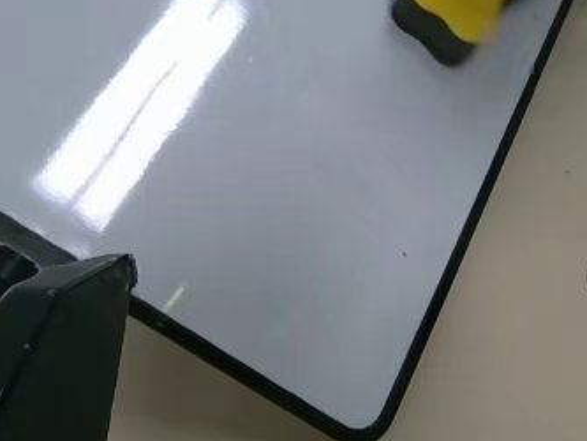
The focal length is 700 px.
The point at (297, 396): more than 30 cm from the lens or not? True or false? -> False
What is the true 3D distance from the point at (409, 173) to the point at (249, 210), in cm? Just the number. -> 5.9
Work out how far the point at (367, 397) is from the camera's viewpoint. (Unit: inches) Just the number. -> 8.3
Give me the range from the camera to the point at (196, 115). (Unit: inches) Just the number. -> 8.3
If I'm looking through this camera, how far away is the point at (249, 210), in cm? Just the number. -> 21.1
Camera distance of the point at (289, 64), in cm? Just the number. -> 22.8
